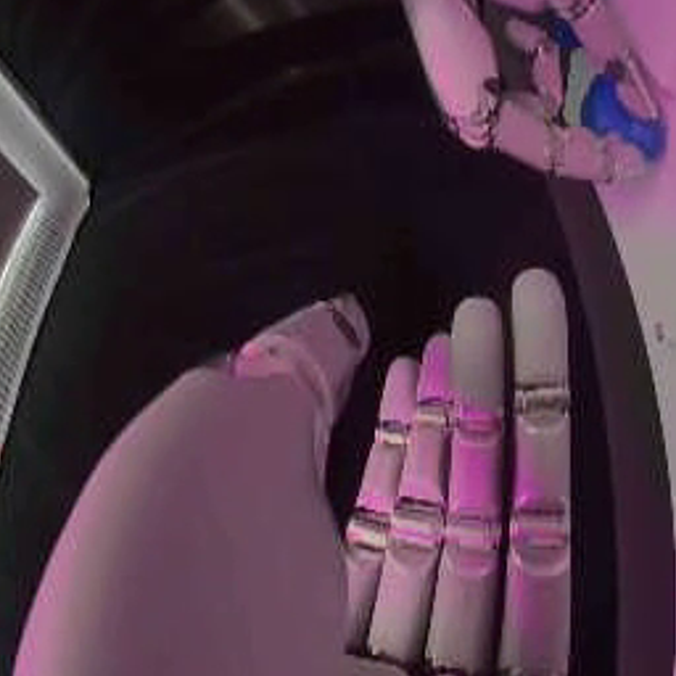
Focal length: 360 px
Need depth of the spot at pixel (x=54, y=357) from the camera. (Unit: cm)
Approximately 100.1 centimetres

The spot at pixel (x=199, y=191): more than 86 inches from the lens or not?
No

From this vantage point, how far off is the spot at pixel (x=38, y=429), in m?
Approximately 0.872 metres

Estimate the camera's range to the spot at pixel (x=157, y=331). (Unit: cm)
Approximately 89.4 centimetres

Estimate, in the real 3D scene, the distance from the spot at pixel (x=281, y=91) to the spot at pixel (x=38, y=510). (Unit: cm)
Approximately 141.1 centimetres

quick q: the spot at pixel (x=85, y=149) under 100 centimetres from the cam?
No

